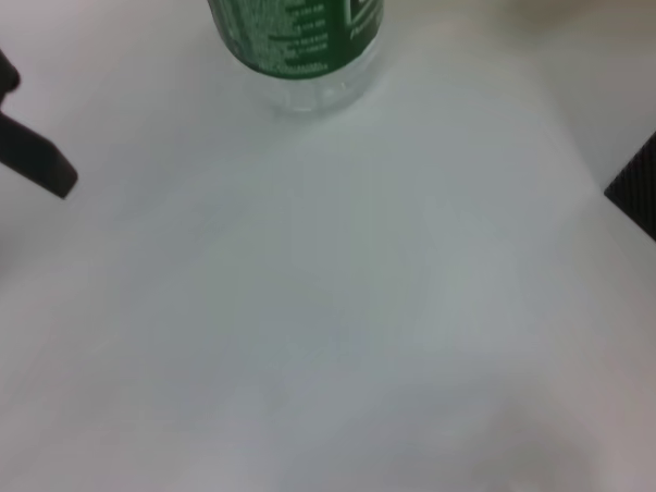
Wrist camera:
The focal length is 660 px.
The depth of pixel (x=274, y=480) is 21.4 centimetres.
The z-distance from the camera to pixel (x=529, y=140) is 24.5 centimetres.
Depth-wise, of pixel (x=165, y=182) and pixel (x=580, y=449), the nearer is pixel (x=580, y=449).
